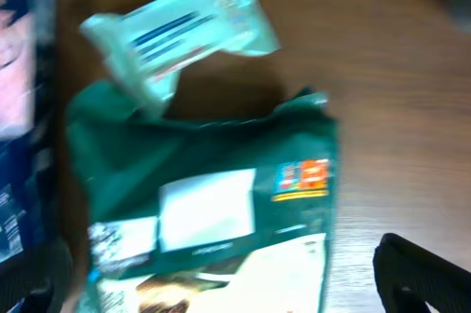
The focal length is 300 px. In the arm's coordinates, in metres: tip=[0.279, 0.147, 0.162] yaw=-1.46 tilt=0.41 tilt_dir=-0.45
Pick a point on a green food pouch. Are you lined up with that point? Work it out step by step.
Green food pouch: pixel (211, 191)
Where the gripper would land: (194, 183)
Gap right in the picture: about 0.011 m
Gap up in the picture: about -0.005 m
Picture right, in the arm's axes = (cos(yaw), sin(yaw)) = (cos(-1.46), sin(-1.46)) = (0.111, -0.994)
Picture up, in the arm's axes = (-sin(yaw), cos(yaw)) = (0.994, 0.111)
Move = gap right * picture right + gap up * picture up = 0.011 * (0.111, -0.994) + (-0.005) * (0.994, 0.111) = (-0.004, -0.011) m
New position = tip + move = (0.279, 0.147) + (-0.004, -0.011) = (0.275, 0.136) m
Length of the move = sqrt((-0.004)^2 + (-0.011)^2) = 0.012 m
Lined up (within 0.02 m)? 0.012 < 0.02, so yes
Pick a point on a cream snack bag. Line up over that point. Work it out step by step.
Cream snack bag: pixel (206, 19)
Where the gripper would land: (194, 183)
Gap right in the picture: about 0.014 m
Gap up in the picture: about 0.110 m
Picture right, in the arm's axes = (cos(yaw), sin(yaw)) = (cos(-1.46), sin(-1.46)) = (0.111, -0.994)
Picture up, in the arm's axes = (-sin(yaw), cos(yaw)) = (0.994, 0.111)
Move = gap right * picture right + gap up * picture up = 0.014 * (0.111, -0.994) + 0.110 * (0.994, 0.111) = (0.111, -0.002) m
New position = tip + move = (0.279, 0.147) + (0.111, -0.002) = (0.390, 0.145) m
Length of the move = sqrt(0.111^2 + (-0.002)^2) = 0.111 m
Lined up before the move (within 0.02 m)? 0.111 >= 0.02, so no
